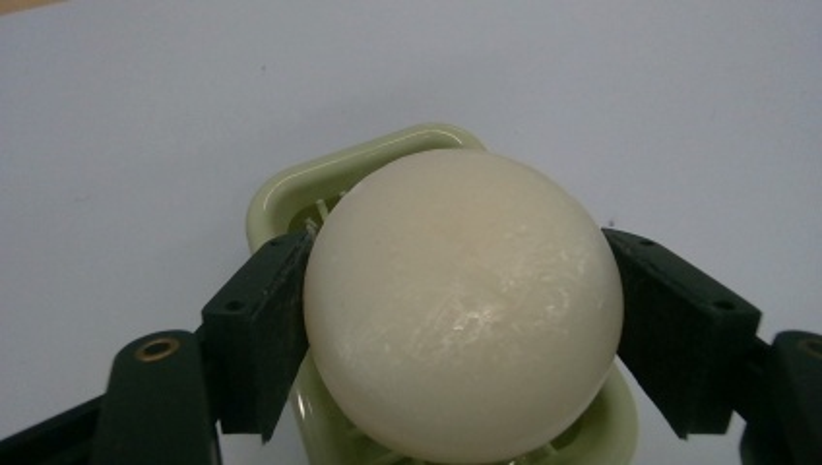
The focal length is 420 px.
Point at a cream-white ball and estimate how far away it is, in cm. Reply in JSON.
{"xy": [464, 289], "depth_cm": 7.3}
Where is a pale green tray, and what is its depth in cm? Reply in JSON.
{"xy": [295, 198], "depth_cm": 14.2}
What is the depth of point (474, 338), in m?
0.07
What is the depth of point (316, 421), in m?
0.11
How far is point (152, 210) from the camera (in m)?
0.17
